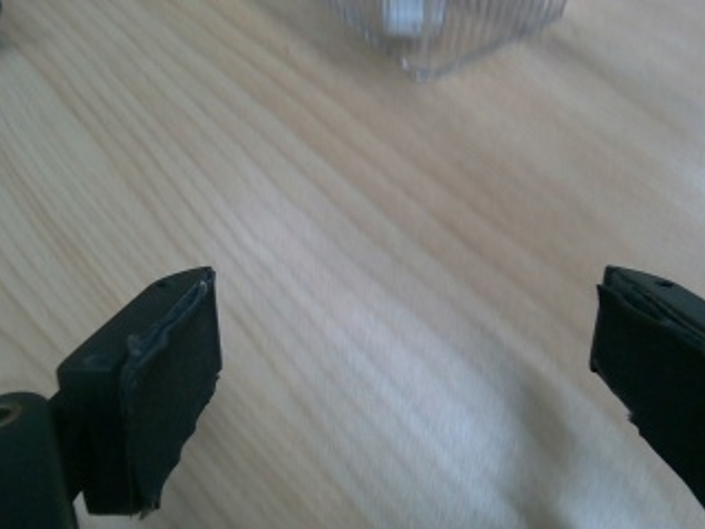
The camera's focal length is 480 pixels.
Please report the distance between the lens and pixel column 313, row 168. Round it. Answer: It's 0.16 metres away.
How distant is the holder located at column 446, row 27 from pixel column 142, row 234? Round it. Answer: It's about 0.13 metres.
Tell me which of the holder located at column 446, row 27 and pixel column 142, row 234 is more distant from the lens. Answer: The holder located at column 446, row 27 sits farther back.
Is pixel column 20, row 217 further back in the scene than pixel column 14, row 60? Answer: no
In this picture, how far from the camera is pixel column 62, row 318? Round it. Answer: 0.13 metres, roughly.
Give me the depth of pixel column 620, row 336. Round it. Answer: Somewhere near 0.09 metres.
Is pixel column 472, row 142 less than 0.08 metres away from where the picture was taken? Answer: no
